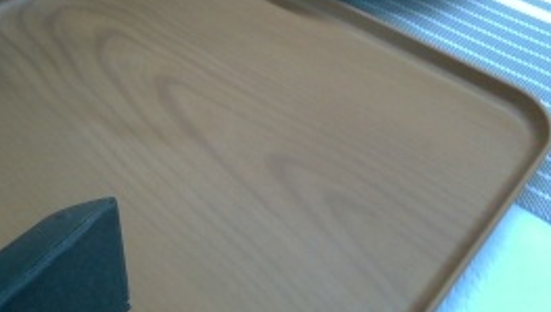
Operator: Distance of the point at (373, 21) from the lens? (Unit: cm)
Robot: ~29.8 cm
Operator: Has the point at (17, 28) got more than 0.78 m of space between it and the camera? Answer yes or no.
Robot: no
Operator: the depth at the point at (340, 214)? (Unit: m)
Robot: ~0.223 m
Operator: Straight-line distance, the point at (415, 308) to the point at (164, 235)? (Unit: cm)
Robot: ~12.3 cm
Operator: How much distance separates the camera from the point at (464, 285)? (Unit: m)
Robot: ~0.197 m
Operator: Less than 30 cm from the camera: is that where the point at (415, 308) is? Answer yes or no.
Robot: yes
